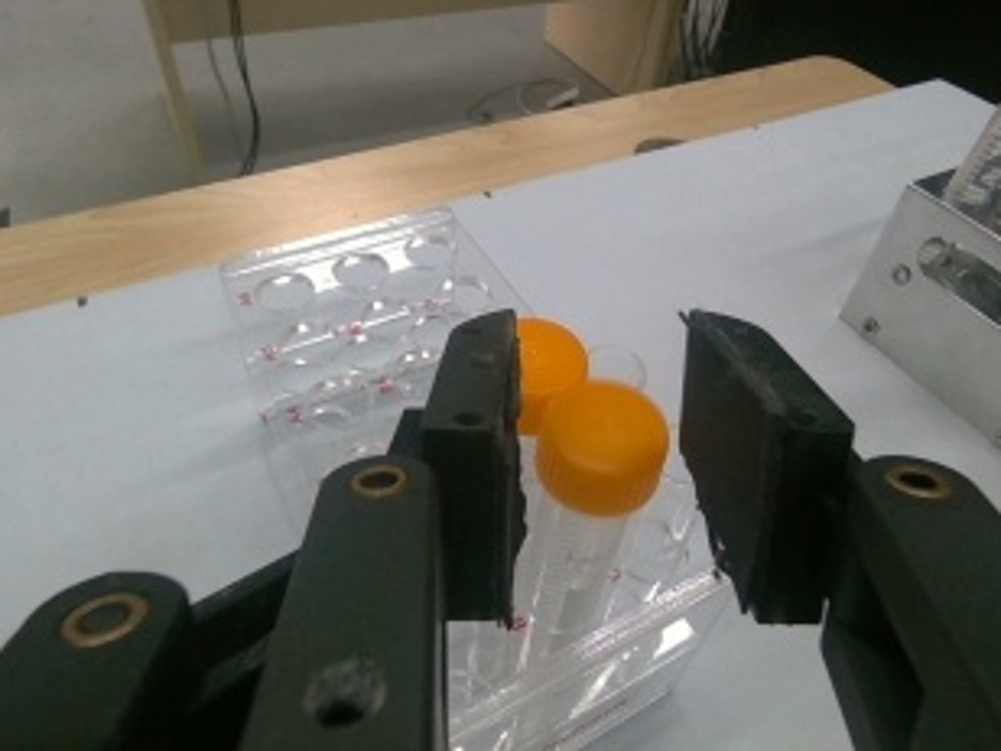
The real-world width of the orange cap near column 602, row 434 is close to 1.7 cm.
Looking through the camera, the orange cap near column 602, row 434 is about 10.0 cm away.
